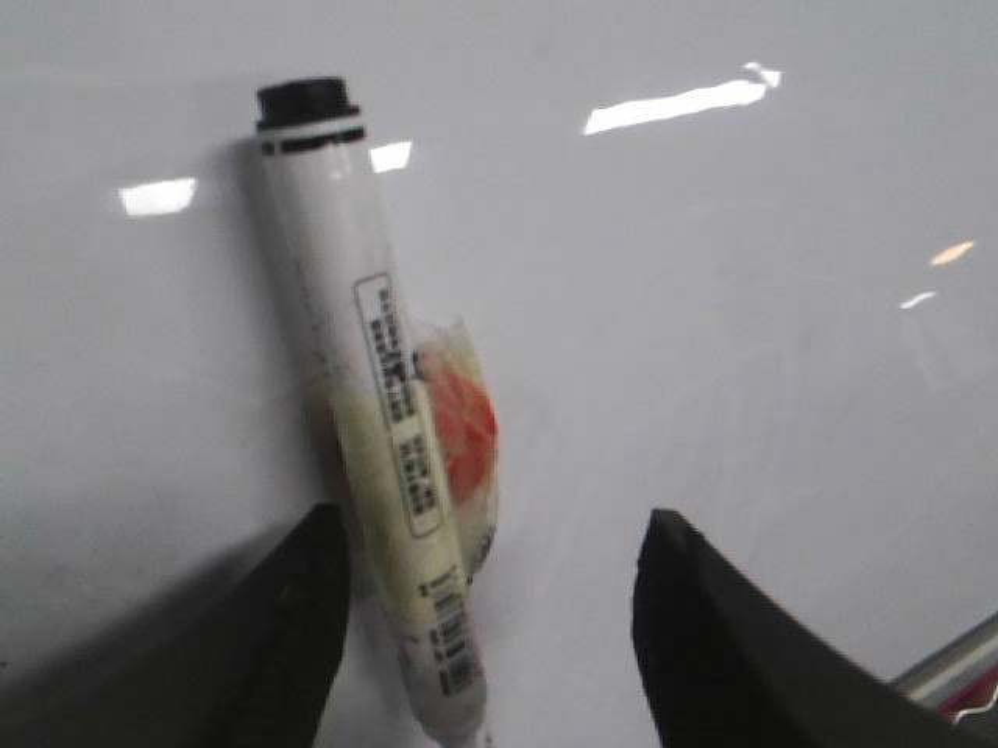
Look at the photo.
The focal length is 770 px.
**Question:** Which way and how far, horizontally and vertically, to line the fingers up with the marker at (367, 405) in millimeters? Count left and up as positive.
**Answer:** (20, 22)

**Question:** tcp to the marker at (367, 405) along the approach axis, how far
Use millimeters.
**Answer:** 8

